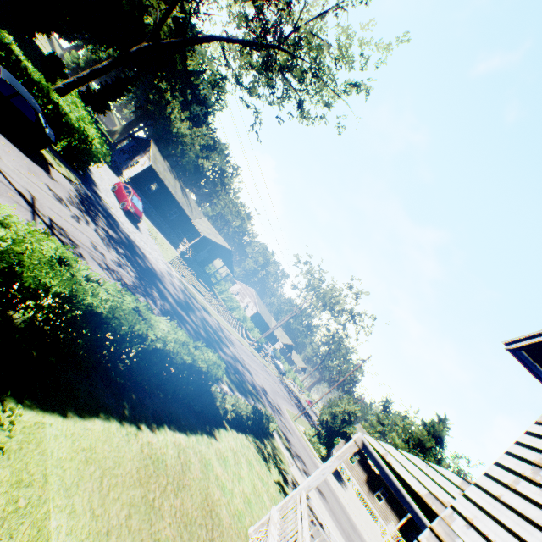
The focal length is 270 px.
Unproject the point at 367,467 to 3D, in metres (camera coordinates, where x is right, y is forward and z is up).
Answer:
(13.61, 38.38, -27.76)

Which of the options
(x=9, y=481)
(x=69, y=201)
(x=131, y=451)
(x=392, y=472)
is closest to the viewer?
(x=9, y=481)

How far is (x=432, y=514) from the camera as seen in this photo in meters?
4.99

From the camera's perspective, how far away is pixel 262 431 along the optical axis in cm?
1658

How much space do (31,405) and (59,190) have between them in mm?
11756

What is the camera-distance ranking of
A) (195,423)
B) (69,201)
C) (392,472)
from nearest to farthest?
1. (392,472)
2. (195,423)
3. (69,201)

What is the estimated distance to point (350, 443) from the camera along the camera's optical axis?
852 centimetres

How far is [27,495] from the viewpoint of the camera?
3.78 metres

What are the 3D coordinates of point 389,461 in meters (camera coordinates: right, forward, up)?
(2.69, 6.17, -4.35)

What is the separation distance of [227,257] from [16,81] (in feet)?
111

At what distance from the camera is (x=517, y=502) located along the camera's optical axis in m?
3.41

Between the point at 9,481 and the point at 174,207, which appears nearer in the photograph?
the point at 9,481

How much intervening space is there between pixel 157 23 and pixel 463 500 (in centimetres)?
2488

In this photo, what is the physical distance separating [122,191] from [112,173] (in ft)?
39.3

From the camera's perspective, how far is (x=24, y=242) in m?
4.30

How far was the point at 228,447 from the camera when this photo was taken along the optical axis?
10703 mm

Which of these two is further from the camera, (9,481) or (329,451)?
(329,451)

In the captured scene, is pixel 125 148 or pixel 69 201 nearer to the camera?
pixel 69 201

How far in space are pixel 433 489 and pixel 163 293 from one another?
632 inches

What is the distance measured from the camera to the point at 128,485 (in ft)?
17.6

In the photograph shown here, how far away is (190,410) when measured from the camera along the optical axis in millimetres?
9961

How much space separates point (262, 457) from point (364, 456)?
112 feet

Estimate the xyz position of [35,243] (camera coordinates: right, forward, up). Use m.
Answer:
(-4.15, 4.78, 0.49)
